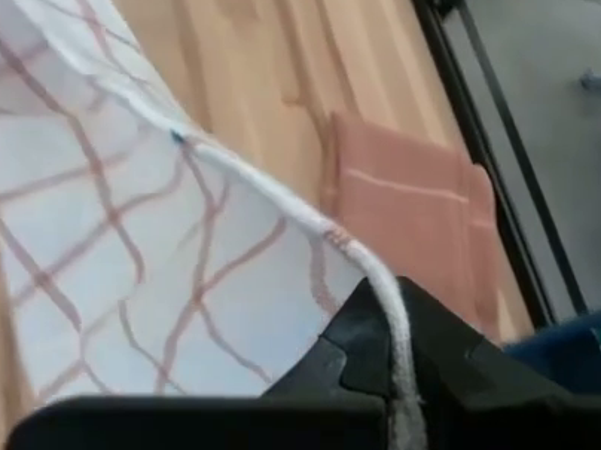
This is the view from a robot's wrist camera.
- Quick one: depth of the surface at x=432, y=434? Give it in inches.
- approximately 2.8 in
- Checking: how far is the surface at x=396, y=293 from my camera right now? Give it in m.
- approximately 0.093 m
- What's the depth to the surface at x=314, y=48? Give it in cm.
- approximately 51.3 cm
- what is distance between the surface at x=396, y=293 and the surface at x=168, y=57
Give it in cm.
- approximately 40.3 cm
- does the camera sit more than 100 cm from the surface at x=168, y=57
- nope
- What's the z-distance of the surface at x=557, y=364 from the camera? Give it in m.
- approximately 0.473 m
